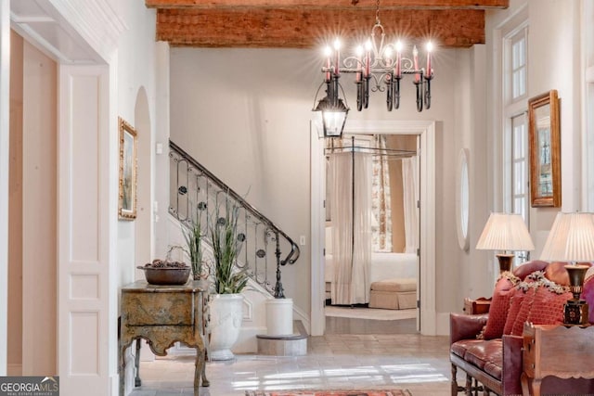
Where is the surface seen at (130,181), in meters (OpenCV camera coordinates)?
(-1.27, -0.13, 6.53)

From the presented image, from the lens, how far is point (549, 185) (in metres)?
6.52

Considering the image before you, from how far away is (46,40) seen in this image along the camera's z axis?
4.99 metres

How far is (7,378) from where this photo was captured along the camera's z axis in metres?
3.86

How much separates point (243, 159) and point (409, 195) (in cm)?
478

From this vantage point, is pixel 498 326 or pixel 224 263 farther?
pixel 224 263

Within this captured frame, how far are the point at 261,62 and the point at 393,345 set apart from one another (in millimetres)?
3339

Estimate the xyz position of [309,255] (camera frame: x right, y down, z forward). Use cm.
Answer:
(14, 63, 938)

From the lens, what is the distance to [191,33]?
8.45 metres

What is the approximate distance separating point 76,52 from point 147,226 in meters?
2.73

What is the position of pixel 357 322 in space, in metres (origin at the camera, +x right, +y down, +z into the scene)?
(0.75, 1.54, 10.62)

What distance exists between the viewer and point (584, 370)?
4.51m

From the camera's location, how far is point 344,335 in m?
9.45

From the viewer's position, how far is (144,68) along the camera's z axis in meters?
7.44

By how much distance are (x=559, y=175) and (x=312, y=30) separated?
3119 mm

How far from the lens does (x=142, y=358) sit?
7.80 metres

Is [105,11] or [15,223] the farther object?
[15,223]

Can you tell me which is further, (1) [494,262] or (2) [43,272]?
(1) [494,262]

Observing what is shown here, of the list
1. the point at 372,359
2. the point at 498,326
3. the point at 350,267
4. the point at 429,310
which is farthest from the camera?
the point at 350,267

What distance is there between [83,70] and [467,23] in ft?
13.9

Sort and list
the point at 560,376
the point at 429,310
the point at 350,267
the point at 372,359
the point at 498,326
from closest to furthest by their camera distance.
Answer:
the point at 560,376 < the point at 498,326 < the point at 372,359 < the point at 429,310 < the point at 350,267

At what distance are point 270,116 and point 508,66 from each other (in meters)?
2.64

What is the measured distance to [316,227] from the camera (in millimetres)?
9352
